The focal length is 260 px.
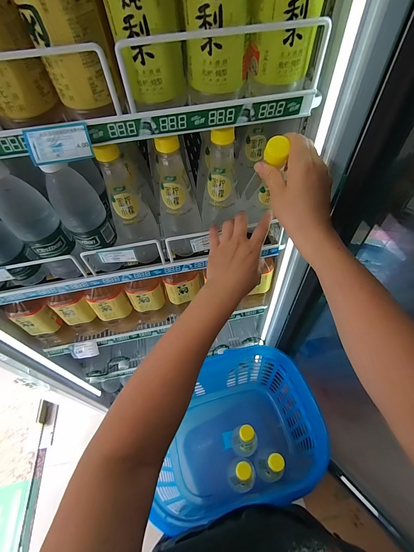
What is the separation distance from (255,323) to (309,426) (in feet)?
1.18

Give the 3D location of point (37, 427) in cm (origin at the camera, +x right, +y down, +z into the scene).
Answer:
(-80.5, 72.3, 124.1)

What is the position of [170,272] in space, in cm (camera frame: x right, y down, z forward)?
(-6.9, -0.6, 49.3)

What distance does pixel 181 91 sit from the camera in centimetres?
30.0

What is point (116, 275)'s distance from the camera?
0.48m

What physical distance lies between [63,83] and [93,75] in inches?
1.28

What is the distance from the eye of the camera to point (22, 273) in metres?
0.45

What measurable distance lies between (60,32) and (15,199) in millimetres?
210

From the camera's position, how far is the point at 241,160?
462 mm

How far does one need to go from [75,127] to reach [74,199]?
0.11 meters

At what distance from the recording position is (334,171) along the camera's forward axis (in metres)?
0.34

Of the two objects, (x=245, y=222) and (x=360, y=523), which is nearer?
(x=245, y=222)

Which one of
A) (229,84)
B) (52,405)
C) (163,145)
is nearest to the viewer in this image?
(229,84)

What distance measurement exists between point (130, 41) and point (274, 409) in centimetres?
86.4

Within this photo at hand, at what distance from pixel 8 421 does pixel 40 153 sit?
1.52 meters

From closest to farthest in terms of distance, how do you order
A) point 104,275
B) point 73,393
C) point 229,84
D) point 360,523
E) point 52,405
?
point 229,84
point 104,275
point 73,393
point 360,523
point 52,405

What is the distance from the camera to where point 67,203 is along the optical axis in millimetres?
359

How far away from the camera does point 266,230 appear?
0.40 m

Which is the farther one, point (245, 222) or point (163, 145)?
point (245, 222)

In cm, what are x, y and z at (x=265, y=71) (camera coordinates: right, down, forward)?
(6.5, -22.9, 29.2)

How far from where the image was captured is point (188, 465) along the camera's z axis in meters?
0.72

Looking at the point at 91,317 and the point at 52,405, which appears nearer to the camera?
the point at 91,317

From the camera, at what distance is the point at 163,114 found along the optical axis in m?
0.28
